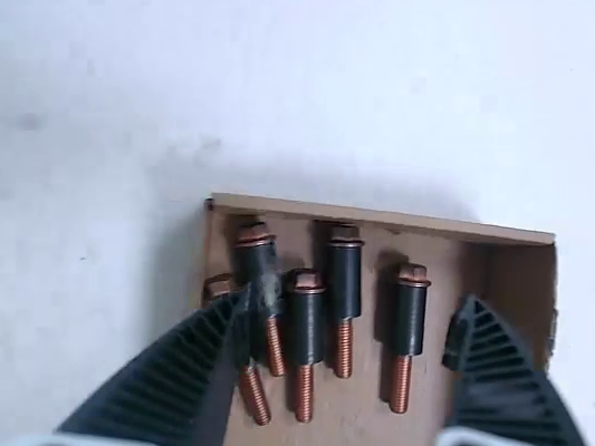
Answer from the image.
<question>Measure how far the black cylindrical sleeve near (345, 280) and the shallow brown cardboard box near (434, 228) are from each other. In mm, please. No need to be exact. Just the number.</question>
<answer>50</answer>
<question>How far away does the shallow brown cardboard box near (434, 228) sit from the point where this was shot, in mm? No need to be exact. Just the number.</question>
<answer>209</answer>
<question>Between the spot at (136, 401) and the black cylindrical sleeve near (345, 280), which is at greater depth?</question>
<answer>black cylindrical sleeve near (345, 280)</answer>
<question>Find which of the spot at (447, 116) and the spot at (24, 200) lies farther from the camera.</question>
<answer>spot at (447, 116)</answer>
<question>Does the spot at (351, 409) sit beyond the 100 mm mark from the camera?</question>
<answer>yes</answer>
